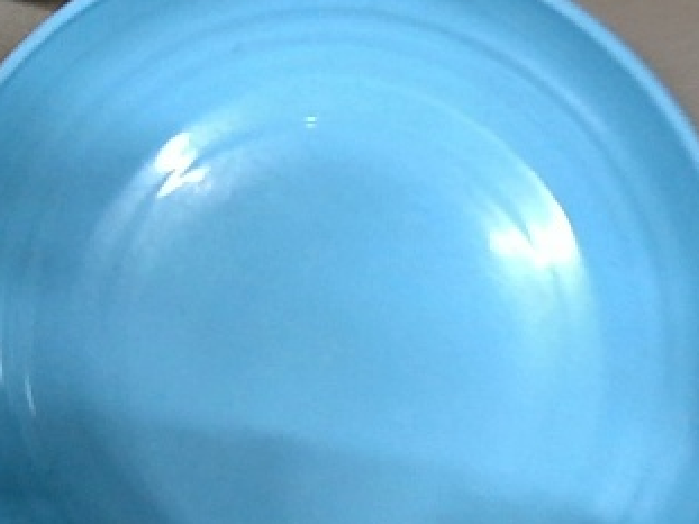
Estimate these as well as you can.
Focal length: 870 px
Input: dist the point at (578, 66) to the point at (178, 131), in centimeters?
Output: 9.8
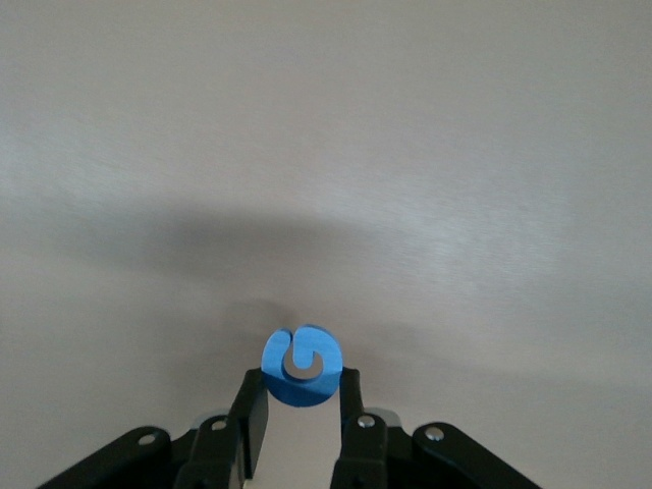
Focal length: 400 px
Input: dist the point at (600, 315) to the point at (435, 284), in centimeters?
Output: 9.0
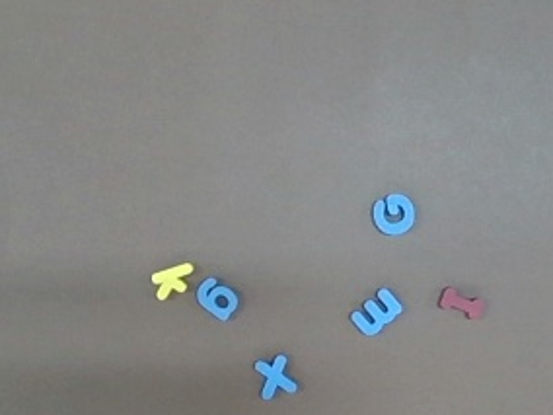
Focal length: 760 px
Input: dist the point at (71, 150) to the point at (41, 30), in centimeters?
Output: 9.7
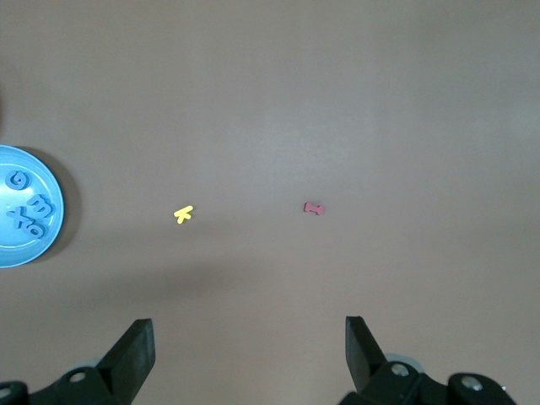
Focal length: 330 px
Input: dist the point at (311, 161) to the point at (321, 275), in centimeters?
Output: 20.8
